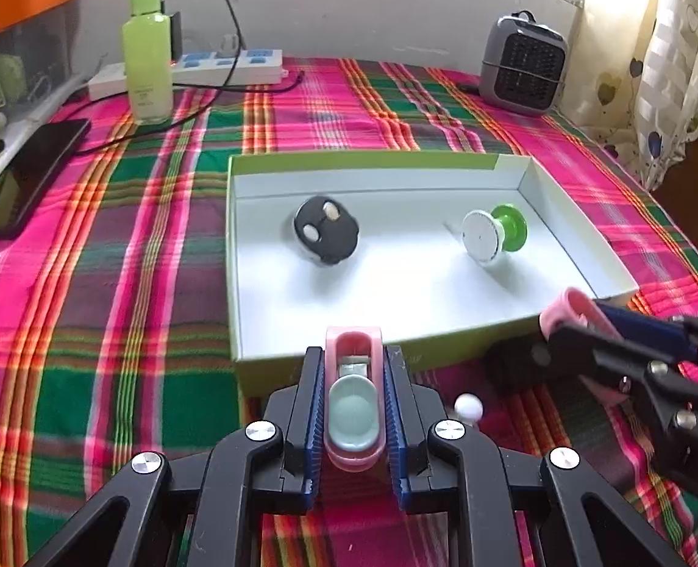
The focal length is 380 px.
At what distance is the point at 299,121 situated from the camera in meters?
0.330

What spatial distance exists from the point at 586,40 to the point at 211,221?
2.598 feet

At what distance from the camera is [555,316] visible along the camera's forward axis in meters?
0.135

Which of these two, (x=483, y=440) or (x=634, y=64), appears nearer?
(x=483, y=440)

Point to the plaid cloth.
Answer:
(108, 335)

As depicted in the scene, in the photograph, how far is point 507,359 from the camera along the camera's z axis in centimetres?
16.6

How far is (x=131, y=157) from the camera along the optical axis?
0.270 metres

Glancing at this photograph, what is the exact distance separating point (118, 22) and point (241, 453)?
65.7cm

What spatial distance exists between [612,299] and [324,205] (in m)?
0.183

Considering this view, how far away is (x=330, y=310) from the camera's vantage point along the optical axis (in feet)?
0.646

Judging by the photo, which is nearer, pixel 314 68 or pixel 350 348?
pixel 350 348

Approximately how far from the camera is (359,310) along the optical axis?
20.0 cm

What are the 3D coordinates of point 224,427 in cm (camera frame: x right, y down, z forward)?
(-5.5, 6.4, 15.1)

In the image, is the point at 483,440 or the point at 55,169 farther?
the point at 55,169

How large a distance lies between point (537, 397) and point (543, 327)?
0.060m

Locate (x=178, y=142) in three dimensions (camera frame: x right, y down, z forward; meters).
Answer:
(-0.150, -0.122, 0.290)

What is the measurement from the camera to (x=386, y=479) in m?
0.144

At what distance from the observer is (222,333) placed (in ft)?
0.590
